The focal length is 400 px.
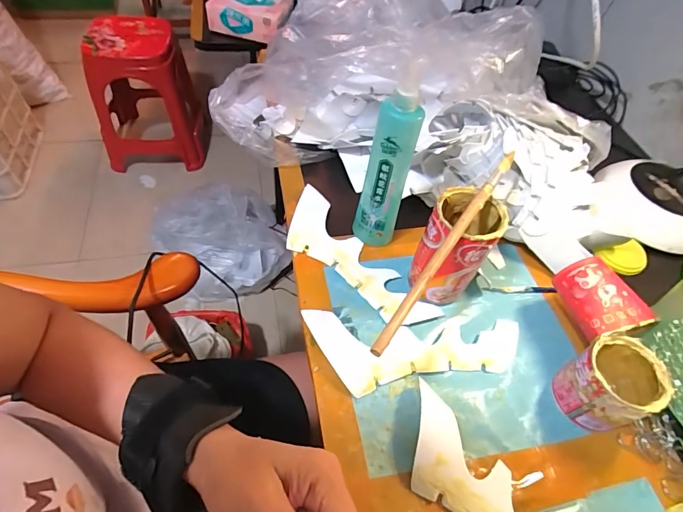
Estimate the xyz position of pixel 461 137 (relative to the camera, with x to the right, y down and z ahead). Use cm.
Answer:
(14.0, -13.8, 46.3)

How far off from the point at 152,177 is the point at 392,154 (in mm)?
1339

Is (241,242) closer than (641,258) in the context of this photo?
No

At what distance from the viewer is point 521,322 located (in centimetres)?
43.1

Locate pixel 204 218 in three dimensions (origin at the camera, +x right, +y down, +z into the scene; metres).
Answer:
(-0.412, -0.113, 1.195)

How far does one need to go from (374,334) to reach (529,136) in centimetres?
28.9

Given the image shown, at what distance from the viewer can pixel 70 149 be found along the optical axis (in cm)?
142.5

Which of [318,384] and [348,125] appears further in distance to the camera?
[348,125]

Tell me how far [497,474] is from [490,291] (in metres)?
0.190

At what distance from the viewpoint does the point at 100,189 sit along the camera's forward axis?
1.435m

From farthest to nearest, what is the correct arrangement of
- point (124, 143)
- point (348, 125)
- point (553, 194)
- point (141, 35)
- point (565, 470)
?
point (124, 143) > point (141, 35) > point (348, 125) > point (553, 194) > point (565, 470)

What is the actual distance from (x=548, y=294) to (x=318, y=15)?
19.31 inches

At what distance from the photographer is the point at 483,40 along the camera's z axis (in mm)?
440

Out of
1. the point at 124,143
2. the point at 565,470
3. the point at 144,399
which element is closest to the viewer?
the point at 144,399

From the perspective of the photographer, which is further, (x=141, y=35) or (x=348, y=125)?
(x=141, y=35)

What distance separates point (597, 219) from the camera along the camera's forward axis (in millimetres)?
463

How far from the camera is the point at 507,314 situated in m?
0.437

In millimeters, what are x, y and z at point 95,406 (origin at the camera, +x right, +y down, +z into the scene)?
(-181, 110, 293)

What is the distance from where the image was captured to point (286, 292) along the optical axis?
4.317 ft

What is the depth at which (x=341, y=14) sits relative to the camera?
1.795ft

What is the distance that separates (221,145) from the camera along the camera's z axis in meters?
1.629

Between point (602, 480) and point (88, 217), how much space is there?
156.3 cm

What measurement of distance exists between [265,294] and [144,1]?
5.346ft
